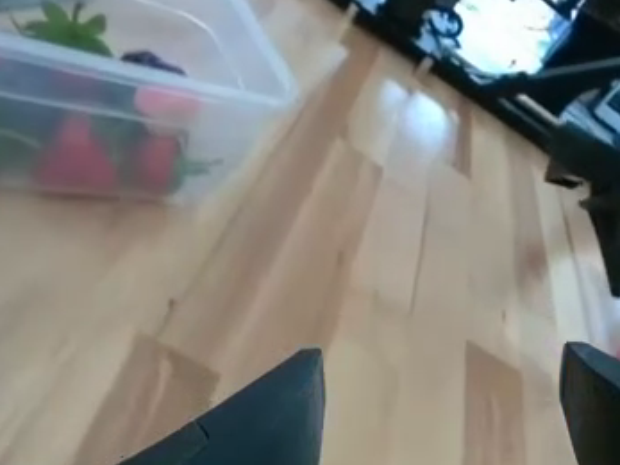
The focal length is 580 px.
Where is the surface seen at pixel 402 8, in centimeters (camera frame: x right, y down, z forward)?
(11.3, -26.8, 70.1)

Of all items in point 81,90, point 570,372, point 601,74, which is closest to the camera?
point 570,372

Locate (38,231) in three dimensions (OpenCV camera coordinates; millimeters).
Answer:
(-117, 0, 270)

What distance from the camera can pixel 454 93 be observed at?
2.338ft

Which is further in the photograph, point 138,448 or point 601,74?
point 601,74

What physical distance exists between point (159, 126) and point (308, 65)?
0.307 m

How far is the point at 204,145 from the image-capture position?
0.929 feet

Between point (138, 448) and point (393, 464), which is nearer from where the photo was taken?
point (138, 448)

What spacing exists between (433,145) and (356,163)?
0.451 feet

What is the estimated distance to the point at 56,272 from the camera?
259 mm

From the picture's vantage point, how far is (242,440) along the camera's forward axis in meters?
0.069

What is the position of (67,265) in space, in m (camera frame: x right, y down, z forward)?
(-0.103, 0.015, 0.264)

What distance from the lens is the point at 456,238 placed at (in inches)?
17.82

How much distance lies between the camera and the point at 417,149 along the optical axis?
534 mm

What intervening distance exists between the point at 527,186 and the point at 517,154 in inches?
2.74

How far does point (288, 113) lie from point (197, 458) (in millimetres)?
410

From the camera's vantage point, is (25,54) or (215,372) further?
(215,372)

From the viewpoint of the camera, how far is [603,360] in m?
0.089

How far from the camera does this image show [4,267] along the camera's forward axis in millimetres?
249

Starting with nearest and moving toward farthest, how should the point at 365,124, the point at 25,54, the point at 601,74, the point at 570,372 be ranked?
the point at 570,372 → the point at 25,54 → the point at 365,124 → the point at 601,74

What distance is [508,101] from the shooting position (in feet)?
2.417

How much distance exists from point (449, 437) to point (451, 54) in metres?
0.551

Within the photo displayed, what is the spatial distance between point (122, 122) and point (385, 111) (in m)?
0.345
